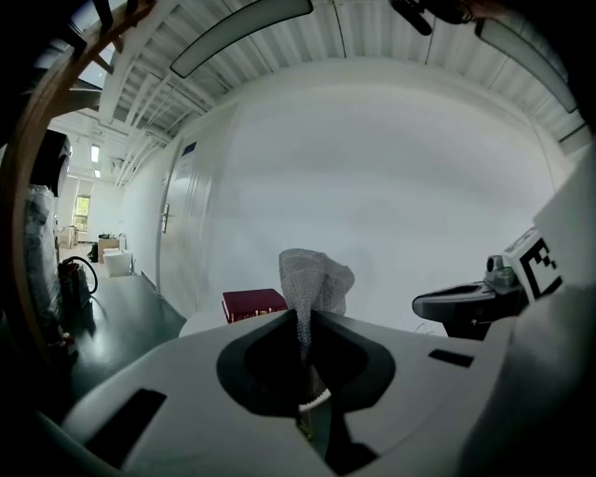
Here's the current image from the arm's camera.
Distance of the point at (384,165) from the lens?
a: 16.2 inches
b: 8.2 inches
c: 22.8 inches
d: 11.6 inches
c
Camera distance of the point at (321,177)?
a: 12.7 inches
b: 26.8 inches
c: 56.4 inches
b
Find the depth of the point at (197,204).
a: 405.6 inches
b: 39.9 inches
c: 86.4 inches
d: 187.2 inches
b
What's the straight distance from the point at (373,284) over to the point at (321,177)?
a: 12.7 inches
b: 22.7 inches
b
